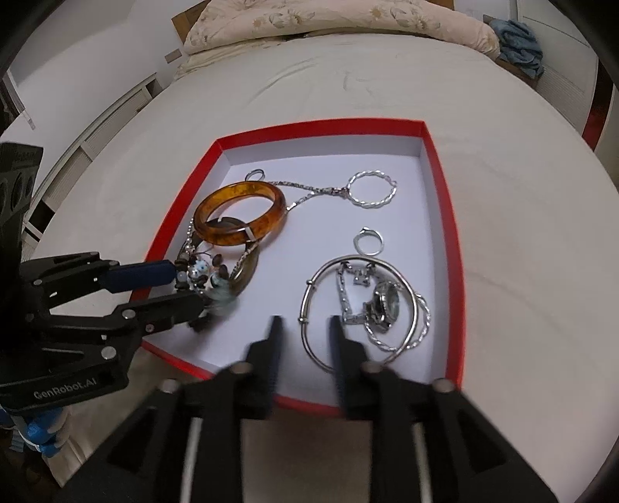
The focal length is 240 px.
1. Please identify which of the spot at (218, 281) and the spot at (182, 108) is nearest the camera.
The spot at (218, 281).
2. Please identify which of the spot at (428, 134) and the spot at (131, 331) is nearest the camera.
The spot at (131, 331).
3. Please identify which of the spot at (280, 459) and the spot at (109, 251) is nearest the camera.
The spot at (280, 459).
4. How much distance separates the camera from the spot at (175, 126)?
16.0in.
